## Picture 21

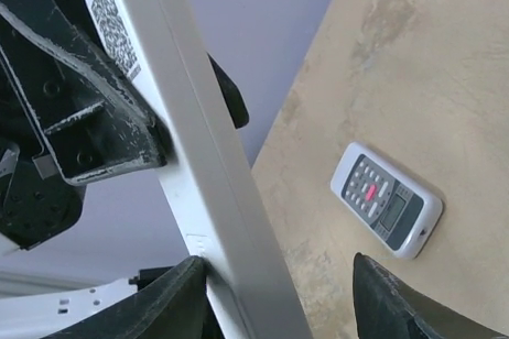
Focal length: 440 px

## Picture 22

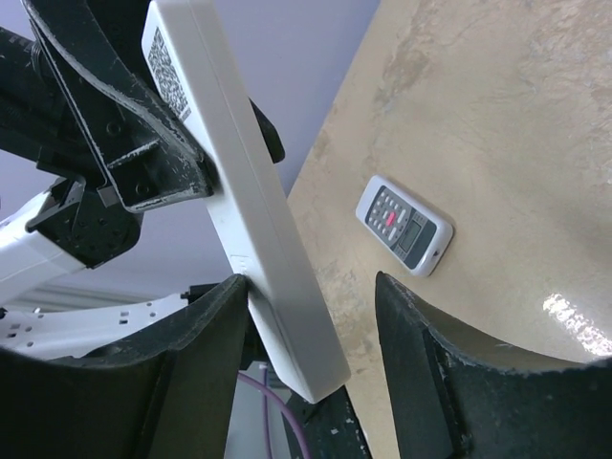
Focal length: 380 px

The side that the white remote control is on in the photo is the right.
